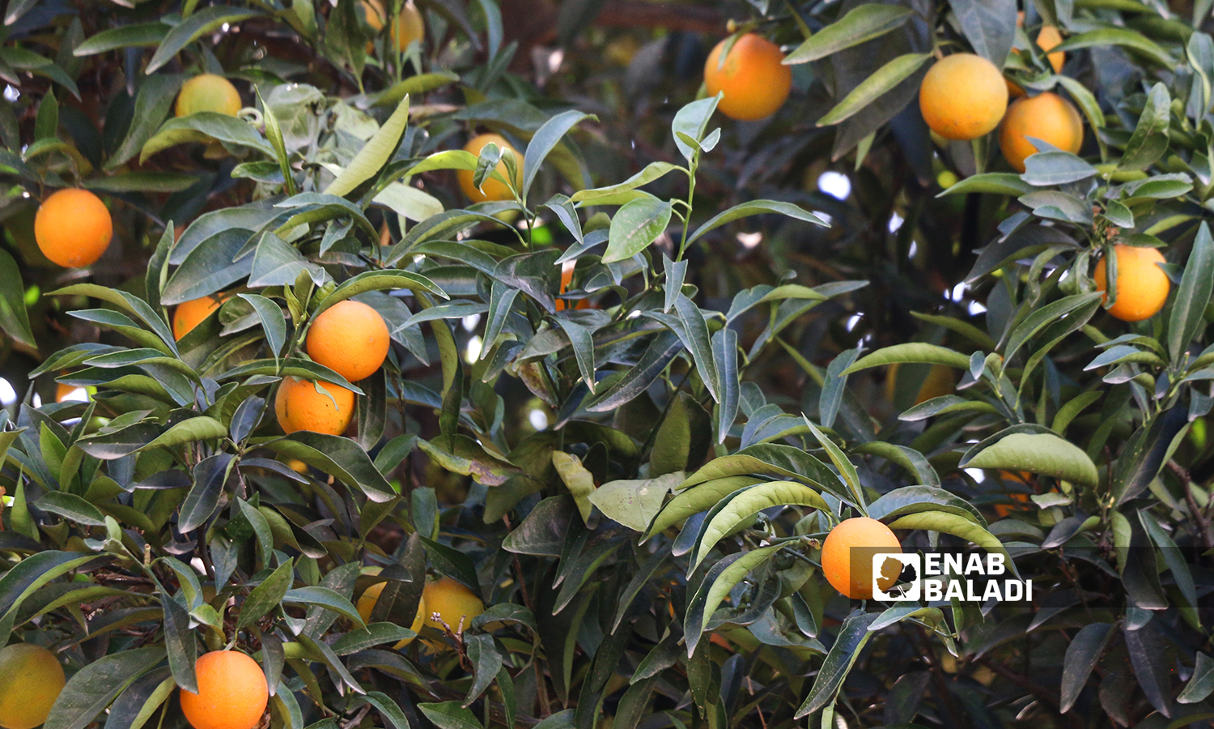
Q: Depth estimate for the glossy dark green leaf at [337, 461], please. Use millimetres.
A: 1044 millimetres.
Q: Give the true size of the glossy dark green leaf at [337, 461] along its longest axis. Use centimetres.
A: 9.6 centimetres.
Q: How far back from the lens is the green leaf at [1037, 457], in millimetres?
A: 1096 millimetres.
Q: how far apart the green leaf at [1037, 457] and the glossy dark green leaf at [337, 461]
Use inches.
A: 20.6 inches.
